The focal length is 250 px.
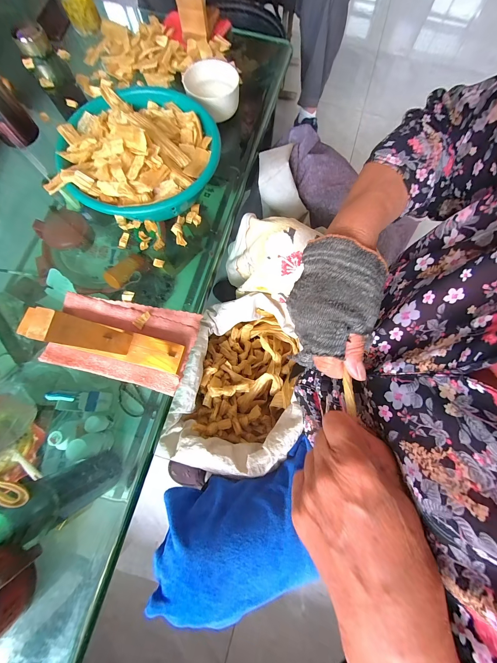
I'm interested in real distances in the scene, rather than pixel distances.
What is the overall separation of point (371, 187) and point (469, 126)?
0.10 metres

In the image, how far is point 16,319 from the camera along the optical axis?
0.67 metres

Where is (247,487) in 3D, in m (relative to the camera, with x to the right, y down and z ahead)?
(0.000, 0.232, 0.378)

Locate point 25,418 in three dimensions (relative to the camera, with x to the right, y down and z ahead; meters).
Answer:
(-0.514, 0.200, 0.595)

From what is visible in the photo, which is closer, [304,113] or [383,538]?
[383,538]

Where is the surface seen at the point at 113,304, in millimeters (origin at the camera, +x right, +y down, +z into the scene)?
(-230, -48, 429)

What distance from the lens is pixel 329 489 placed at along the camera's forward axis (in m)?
0.16

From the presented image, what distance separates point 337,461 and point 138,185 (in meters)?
0.45

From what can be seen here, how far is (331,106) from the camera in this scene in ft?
3.76

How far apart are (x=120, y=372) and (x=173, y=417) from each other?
131 mm

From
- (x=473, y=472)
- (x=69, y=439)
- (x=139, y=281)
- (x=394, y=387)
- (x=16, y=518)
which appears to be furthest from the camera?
(x=139, y=281)

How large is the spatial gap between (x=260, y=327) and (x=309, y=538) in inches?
17.28

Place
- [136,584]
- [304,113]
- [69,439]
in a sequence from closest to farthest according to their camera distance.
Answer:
[69,439], [136,584], [304,113]

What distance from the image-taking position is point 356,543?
0.15 m

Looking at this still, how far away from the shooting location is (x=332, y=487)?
0.530 ft

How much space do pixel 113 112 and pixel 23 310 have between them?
0.56 meters

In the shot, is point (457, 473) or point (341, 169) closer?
point (457, 473)

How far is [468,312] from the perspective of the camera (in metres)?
0.17

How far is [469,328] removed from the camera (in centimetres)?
16.3

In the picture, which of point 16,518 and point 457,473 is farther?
point 16,518

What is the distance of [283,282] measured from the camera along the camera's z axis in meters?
0.44

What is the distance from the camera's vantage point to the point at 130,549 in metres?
0.75

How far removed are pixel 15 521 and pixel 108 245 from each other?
2.246 ft
